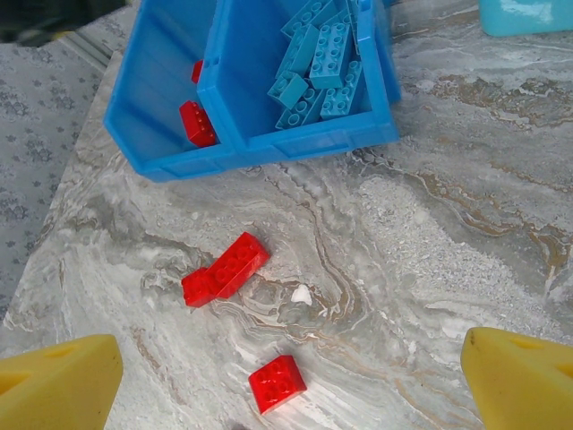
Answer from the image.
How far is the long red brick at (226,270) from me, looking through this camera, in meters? 0.354 m or so.
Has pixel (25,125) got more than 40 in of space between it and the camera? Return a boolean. false
